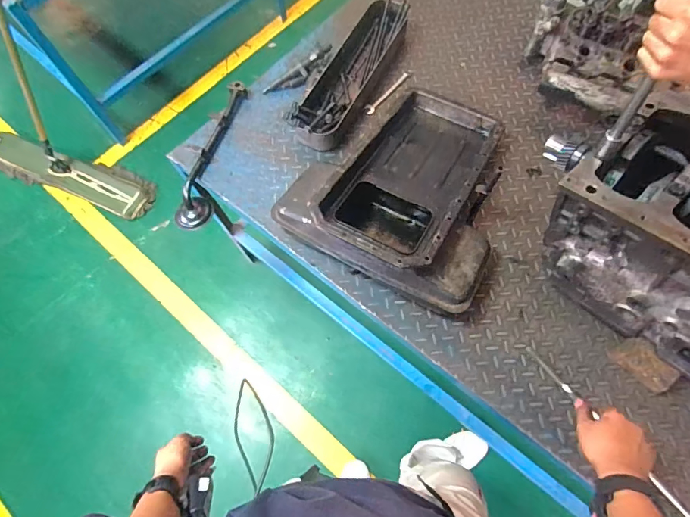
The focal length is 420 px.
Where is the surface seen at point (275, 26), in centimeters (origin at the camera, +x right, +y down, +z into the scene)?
(-31.5, -104.7, 189.0)

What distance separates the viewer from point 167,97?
178.2 centimetres

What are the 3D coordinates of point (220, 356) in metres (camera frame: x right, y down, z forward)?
(-0.432, 0.338, 1.468)

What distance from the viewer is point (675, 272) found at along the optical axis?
0.58 meters

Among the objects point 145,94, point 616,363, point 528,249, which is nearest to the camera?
point 616,363

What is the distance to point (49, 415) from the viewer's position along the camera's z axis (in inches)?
55.04

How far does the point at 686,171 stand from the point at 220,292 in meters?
1.38

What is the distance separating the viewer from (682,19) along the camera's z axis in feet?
1.47

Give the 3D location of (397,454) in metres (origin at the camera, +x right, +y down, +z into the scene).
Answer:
(0.167, 0.628, 1.362)

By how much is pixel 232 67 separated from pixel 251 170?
1.11 metres

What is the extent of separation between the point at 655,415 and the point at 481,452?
60.2 centimetres

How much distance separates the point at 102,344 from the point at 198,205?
834mm

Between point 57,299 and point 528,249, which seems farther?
point 57,299

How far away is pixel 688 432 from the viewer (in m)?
0.74

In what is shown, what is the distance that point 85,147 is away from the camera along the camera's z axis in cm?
164.2

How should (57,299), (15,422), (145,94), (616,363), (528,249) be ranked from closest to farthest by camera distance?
(616,363), (528,249), (15,422), (57,299), (145,94)

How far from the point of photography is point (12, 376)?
1.44 metres

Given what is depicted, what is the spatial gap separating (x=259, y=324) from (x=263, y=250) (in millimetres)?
300

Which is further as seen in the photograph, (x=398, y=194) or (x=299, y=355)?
(x=299, y=355)

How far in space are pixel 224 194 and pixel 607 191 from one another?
2.419ft

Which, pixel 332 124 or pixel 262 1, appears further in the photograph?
pixel 262 1

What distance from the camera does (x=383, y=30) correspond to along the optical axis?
41.32 inches

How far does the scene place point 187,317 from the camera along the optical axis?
60.59 inches
